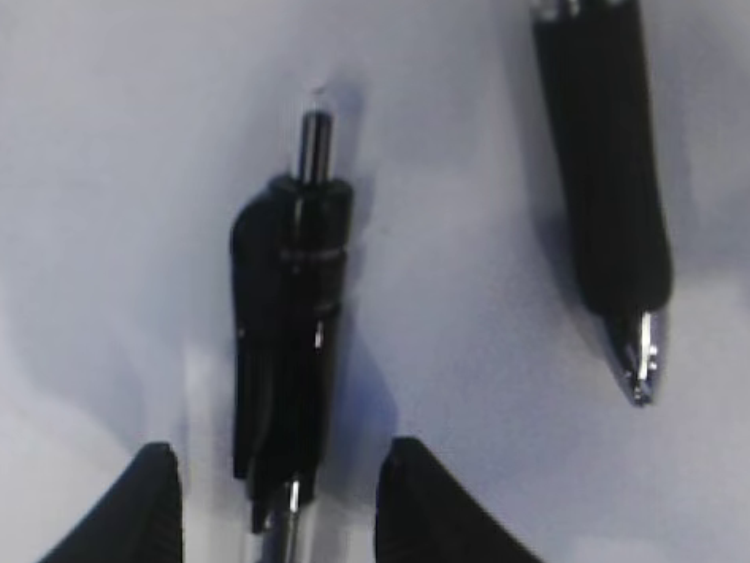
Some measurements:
Q: lateral offset of the black pen near (585,5) from the end effector's fingertips.
=> 35 mm to the right.
Checking: how far is the black pen near (585,5) from my camera right now?
=> About 87 mm.
